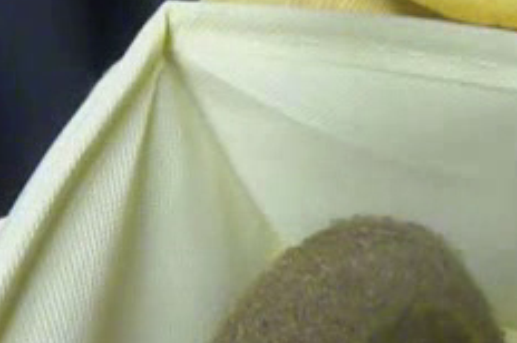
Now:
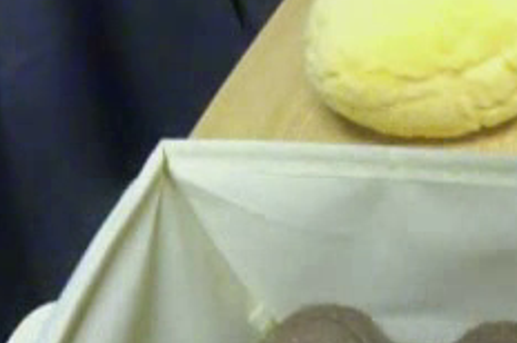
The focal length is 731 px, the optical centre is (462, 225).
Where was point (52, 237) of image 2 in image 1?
[18, 133]
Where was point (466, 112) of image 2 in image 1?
out of view
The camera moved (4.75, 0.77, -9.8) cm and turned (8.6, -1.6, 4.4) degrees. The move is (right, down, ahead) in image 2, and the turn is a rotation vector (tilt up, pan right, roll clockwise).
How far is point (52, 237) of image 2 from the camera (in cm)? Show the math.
Same point in image 1: (18, 133)
Lens distortion: too large to triangulate
Estimated depth ~ 75.9 cm
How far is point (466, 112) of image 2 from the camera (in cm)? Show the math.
Same point in image 1: out of view, so can't triangulate
Estimated depth ~ 42.3 cm
